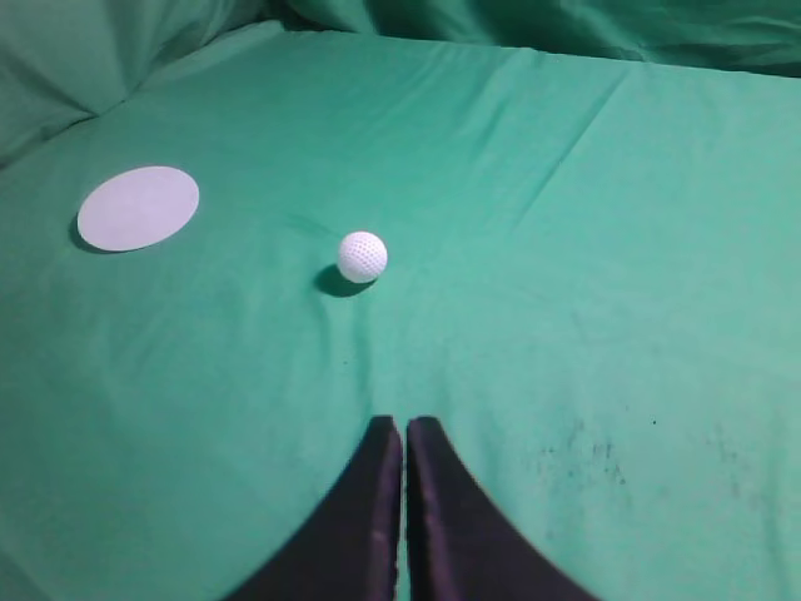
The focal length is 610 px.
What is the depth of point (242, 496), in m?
0.382
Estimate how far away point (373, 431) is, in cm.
10.9
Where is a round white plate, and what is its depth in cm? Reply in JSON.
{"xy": [143, 205], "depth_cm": 63.4}
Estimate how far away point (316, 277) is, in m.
0.519
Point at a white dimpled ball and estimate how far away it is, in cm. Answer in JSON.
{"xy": [363, 251], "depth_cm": 48.0}
